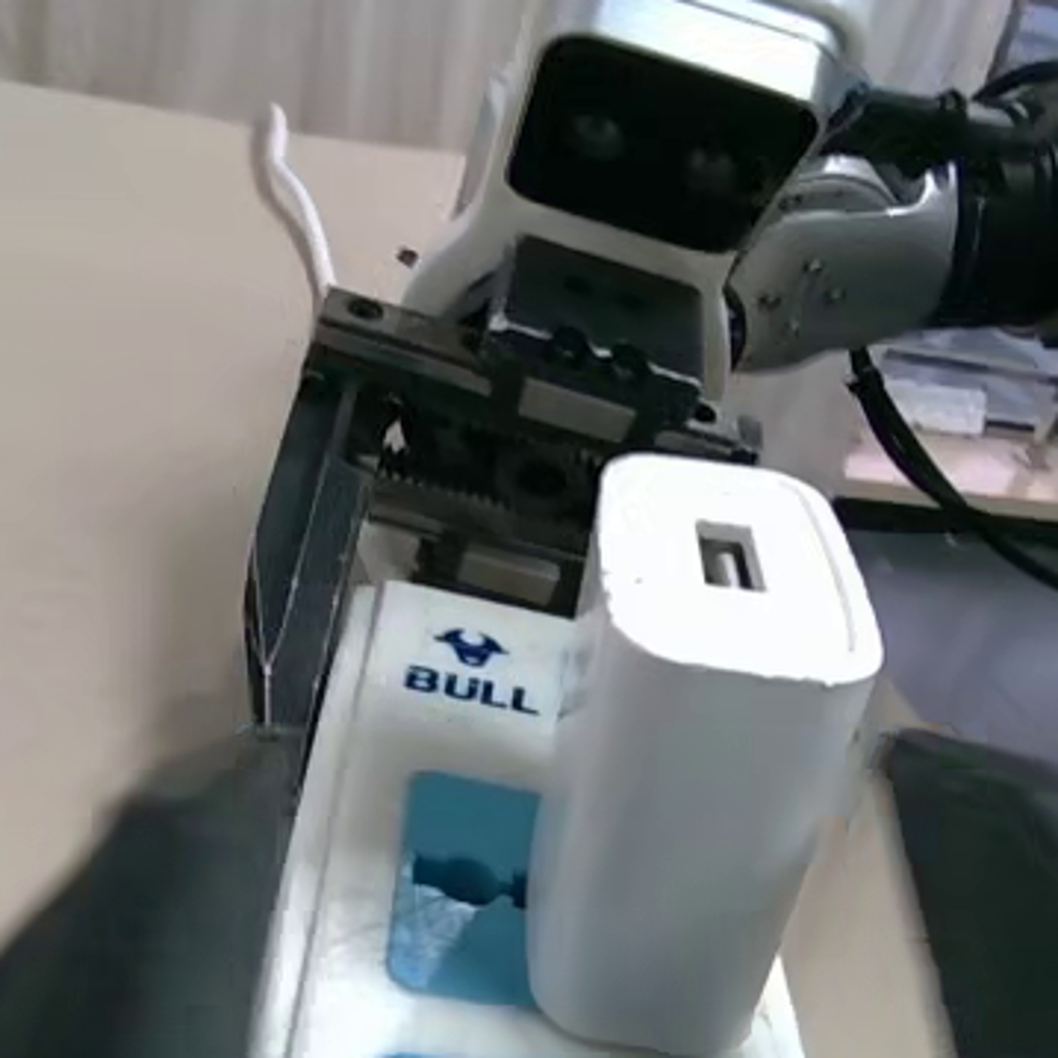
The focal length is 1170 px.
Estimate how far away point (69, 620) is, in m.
0.23
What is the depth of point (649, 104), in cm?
16.5
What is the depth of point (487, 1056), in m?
0.11
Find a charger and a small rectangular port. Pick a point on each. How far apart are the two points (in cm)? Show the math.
Charger: pixel (702, 747), depth ≈ 9.6 cm
Small rectangular port: pixel (726, 558), depth ≈ 10.9 cm
Offset in the image plane ≈ 1.8 cm
Depth offset = 10.9 − 9.6 = 1.3 cm
Distance = √(offset in the image plane² + depth offset²) = √(1.8² + 1.3²) = 2.2 cm
